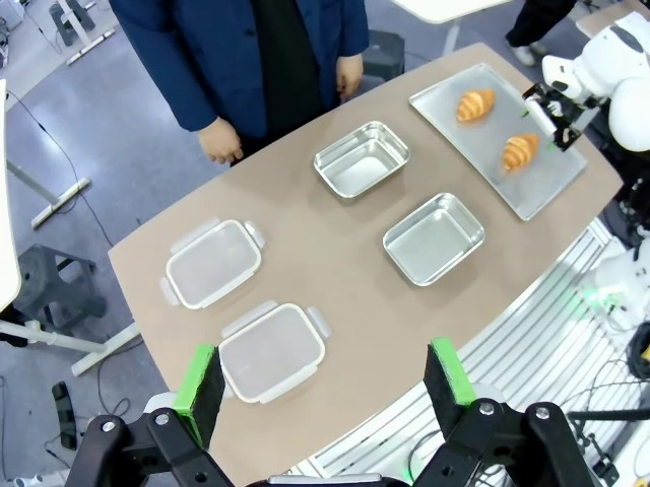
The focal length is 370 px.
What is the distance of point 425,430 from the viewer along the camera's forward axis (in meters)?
0.720

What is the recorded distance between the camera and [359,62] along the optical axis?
3.054 ft

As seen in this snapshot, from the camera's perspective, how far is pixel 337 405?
0.630 metres

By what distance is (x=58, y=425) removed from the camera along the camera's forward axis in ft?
4.549

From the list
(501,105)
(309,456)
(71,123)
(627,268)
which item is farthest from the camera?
(71,123)

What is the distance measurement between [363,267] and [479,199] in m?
0.305

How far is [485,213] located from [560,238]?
0.634 ft

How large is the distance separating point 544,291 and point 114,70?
2.910 m

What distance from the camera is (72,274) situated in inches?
64.64

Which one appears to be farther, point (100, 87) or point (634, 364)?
point (100, 87)

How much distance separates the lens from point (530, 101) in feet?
1.825

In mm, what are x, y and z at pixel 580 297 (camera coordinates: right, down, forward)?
(673, 128, 803)

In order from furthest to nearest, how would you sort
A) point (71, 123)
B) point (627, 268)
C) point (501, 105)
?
point (71, 123)
point (501, 105)
point (627, 268)

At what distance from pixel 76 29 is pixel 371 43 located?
2576 mm

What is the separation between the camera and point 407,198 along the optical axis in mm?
763

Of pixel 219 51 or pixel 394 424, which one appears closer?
pixel 219 51

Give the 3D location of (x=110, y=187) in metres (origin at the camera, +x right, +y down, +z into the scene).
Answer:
(-1.220, -0.352, 1.834)

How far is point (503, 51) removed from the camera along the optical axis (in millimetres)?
2130

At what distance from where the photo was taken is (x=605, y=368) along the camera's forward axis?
733 millimetres

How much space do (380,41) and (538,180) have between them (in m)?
1.189

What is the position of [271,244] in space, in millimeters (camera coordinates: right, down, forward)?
(-107, -10, 739)

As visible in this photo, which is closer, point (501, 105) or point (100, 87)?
point (501, 105)

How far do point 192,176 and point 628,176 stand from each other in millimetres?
2497
